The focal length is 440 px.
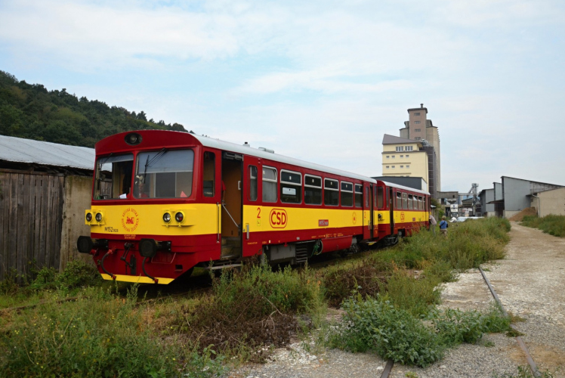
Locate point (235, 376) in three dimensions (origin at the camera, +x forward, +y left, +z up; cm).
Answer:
(457, 49, -194)

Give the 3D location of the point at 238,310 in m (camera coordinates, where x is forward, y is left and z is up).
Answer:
(6.26, 0.63, -1.72)

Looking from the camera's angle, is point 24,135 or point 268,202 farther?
point 24,135

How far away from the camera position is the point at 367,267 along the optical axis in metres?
8.91

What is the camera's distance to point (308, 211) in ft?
38.4

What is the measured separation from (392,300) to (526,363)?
2.33 metres

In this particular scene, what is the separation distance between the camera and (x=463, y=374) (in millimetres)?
4605

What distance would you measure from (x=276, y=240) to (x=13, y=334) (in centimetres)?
658

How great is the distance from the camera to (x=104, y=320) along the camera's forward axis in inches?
194

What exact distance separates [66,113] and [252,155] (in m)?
33.5

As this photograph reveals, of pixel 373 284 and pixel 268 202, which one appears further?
pixel 268 202

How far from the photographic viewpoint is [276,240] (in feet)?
33.3

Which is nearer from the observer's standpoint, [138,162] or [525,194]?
[138,162]

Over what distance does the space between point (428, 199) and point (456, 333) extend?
941 inches

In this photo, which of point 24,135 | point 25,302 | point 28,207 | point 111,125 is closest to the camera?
point 25,302

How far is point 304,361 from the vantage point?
16.5 feet

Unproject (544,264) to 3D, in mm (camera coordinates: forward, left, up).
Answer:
(14384, -8431, -2423)

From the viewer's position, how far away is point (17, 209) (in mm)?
9174

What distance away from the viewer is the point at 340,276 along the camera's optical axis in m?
8.39

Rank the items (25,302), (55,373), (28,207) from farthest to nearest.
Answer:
1. (28,207)
2. (25,302)
3. (55,373)

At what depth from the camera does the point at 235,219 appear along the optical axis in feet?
30.5

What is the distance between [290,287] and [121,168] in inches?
167

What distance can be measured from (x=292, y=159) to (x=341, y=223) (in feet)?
11.9
